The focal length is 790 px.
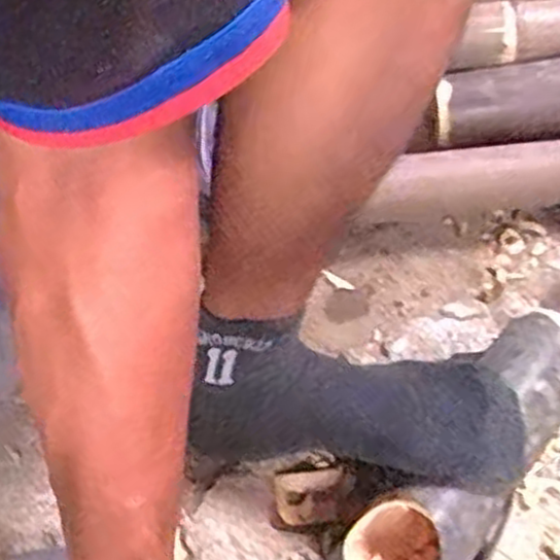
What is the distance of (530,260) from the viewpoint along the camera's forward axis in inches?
26.29

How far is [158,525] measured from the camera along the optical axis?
33.0 centimetres

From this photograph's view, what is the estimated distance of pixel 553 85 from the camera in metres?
0.696

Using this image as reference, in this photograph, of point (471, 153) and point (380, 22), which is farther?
point (471, 153)

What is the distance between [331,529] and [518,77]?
405 millimetres

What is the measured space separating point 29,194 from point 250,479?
0.318 m

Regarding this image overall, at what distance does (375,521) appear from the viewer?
51.6 cm

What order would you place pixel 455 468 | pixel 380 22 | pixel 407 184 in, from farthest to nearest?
pixel 407 184 → pixel 455 468 → pixel 380 22

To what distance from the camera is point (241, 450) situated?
0.570 m

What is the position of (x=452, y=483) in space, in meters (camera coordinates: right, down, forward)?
(0.103, 0.123, 0.492)

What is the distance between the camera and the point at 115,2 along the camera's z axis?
0.249 m

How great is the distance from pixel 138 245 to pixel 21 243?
1.99 inches

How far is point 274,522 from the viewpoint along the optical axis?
0.556 meters

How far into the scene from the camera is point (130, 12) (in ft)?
0.826

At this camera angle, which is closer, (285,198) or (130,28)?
(130,28)

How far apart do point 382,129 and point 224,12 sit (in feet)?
0.460

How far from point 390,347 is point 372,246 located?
0.102 metres

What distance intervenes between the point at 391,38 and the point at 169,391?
180mm

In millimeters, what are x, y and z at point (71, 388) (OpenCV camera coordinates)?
(-86, 44, 318)

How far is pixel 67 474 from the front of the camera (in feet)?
1.064

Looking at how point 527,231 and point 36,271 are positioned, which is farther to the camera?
point 527,231

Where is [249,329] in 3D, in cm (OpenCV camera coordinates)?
(-2.0, 3.1, 49.1)

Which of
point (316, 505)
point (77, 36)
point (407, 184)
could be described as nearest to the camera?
point (77, 36)
